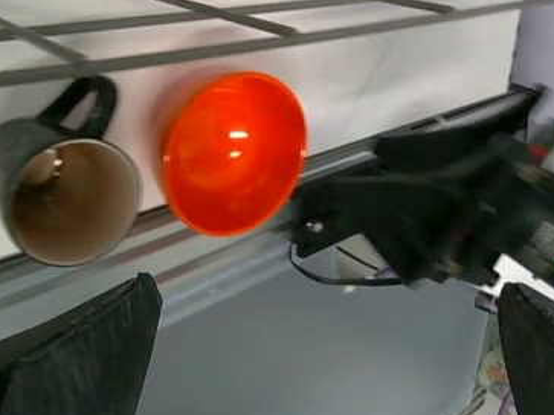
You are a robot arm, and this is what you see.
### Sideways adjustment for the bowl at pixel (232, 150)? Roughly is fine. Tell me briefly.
My estimate is 8 cm to the left.

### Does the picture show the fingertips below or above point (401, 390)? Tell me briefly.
The fingertips appear above point (401, 390) in the picture.

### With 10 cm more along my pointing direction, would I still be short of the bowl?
yes

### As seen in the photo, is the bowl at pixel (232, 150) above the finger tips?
Yes.

